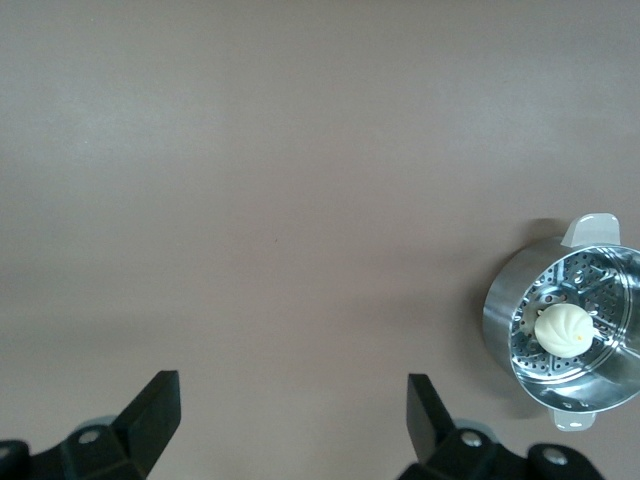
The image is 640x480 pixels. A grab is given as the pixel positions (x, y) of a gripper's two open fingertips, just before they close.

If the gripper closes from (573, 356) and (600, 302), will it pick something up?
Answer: No

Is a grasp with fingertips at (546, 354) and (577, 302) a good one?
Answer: Yes

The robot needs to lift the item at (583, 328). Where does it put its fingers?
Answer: [[543, 353], [579, 303]]

